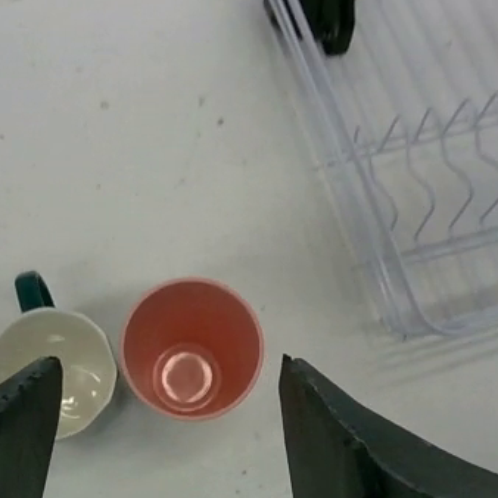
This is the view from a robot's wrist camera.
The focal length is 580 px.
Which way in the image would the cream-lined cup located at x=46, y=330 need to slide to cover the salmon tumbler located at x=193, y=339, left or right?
right
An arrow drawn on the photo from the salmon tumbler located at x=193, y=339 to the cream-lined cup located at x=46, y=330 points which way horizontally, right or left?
left
